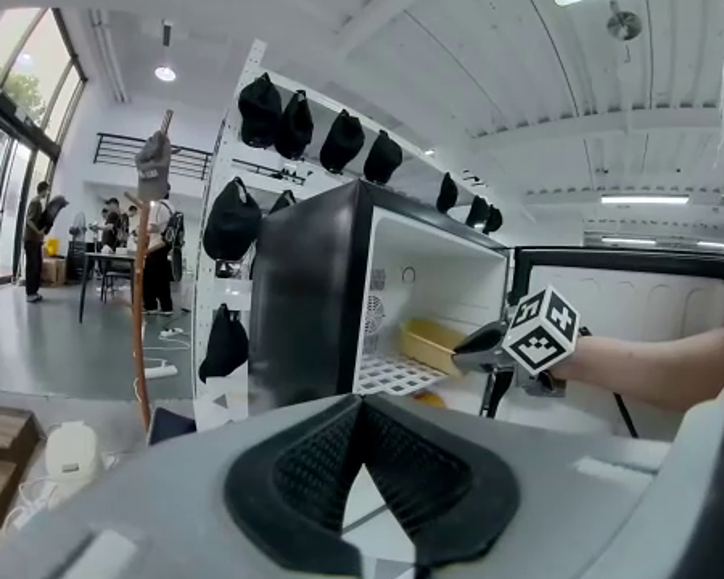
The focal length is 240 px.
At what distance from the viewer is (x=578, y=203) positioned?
3.077 metres

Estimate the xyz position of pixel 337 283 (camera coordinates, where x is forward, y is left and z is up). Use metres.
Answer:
(0.225, 0.023, 0.005)

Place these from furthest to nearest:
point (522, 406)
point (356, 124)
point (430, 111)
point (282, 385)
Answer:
point (430, 111) → point (356, 124) → point (522, 406) → point (282, 385)

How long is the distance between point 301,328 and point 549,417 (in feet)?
1.491

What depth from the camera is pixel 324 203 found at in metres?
0.250

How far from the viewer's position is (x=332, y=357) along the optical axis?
230 mm

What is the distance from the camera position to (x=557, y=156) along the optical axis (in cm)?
235.3

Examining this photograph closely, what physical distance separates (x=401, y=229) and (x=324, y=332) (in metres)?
0.153

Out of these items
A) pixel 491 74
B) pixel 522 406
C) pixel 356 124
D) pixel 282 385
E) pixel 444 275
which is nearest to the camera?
pixel 282 385

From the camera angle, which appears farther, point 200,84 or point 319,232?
point 200,84

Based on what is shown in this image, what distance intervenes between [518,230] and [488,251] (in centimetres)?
513.8

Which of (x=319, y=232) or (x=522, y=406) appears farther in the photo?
(x=522, y=406)

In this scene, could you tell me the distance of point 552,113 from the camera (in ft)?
5.485

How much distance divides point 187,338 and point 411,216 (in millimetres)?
2759

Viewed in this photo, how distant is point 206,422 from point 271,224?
514 millimetres

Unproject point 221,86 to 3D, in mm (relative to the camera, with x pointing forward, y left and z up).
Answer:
(3168, 2548, 3646)

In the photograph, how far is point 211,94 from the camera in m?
3.374

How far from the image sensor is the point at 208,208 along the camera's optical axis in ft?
2.130

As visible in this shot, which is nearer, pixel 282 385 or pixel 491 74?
pixel 282 385

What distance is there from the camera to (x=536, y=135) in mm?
1950

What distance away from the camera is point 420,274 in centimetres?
60.5

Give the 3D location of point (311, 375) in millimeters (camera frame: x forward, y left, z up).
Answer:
(260, 56, -96)

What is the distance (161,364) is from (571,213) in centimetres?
627.8
